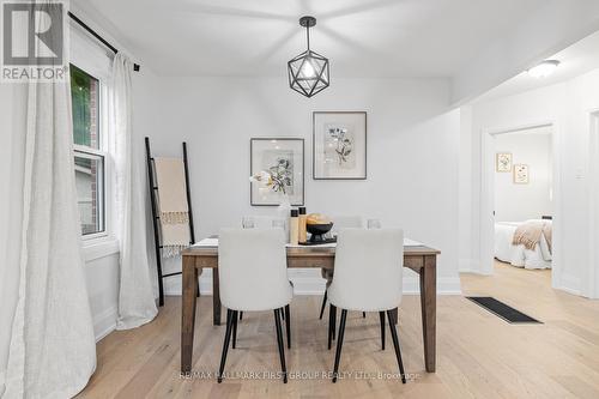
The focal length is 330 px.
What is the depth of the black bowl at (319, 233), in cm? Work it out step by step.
Edges: (306, 225), (333, 225)
Real size ~ 20.3 cm
Apparent size = 333 - 306 = 27 px
Depth = focal length * real size / apparent size = 330 * 20.3 / 27 = 248.1 cm
